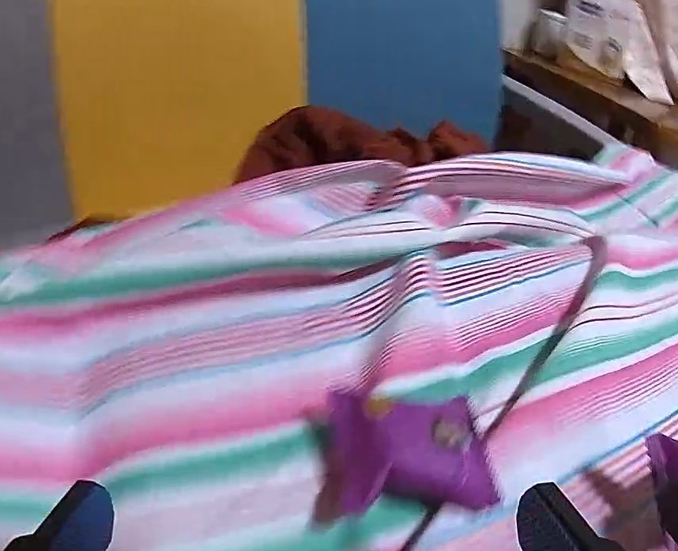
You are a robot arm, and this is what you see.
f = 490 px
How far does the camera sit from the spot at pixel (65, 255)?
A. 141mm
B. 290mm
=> B. 290mm
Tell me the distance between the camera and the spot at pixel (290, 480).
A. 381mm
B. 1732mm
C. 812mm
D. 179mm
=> D. 179mm
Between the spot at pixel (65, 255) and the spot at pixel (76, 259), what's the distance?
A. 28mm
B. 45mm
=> A. 28mm
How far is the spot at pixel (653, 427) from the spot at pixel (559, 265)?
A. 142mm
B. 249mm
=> A. 142mm
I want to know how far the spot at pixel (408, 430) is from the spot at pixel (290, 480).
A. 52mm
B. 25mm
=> A. 52mm
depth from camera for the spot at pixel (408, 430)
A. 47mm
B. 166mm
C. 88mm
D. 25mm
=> B. 166mm
